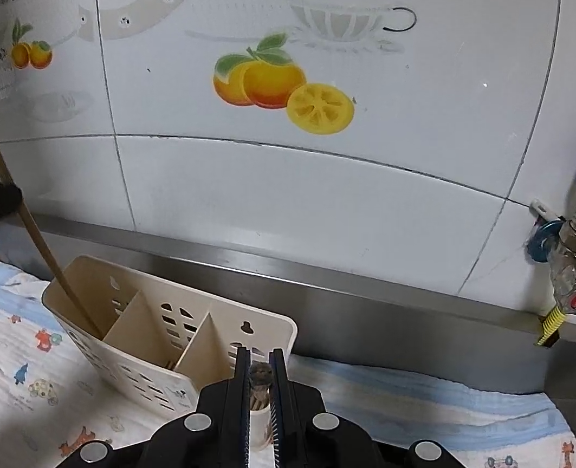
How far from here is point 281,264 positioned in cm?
30.5

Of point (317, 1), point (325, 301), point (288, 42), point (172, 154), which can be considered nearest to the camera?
point (317, 1)

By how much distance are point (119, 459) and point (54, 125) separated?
0.325 m

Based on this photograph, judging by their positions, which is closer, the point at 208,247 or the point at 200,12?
the point at 200,12

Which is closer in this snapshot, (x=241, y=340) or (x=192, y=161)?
(x=241, y=340)

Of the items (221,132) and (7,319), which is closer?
(221,132)

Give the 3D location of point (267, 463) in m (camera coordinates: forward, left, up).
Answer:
(0.253, 0.015, -0.209)

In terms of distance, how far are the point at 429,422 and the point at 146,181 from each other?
1.238 feet

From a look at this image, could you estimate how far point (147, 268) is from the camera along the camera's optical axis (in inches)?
12.50

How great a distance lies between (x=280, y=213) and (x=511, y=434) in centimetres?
36.2

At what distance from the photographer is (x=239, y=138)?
0.246 metres

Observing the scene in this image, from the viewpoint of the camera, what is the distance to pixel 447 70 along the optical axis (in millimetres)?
182

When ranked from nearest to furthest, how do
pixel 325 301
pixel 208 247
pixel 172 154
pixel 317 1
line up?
pixel 317 1 < pixel 172 154 < pixel 325 301 < pixel 208 247

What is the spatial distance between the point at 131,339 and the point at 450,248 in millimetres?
281

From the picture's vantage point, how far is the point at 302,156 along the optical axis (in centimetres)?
24.5

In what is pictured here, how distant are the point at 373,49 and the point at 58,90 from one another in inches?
10.64

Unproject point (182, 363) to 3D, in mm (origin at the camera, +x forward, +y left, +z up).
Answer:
(206, 71, -87)

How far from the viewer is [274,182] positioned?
0.264m

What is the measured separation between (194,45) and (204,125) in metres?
0.065

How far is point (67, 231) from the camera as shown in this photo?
1.053 feet

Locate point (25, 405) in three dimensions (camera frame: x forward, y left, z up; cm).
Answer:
(25.0, 29.3, -18.5)

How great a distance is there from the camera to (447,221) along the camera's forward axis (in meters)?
0.248

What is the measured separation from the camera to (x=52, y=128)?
0.869 feet
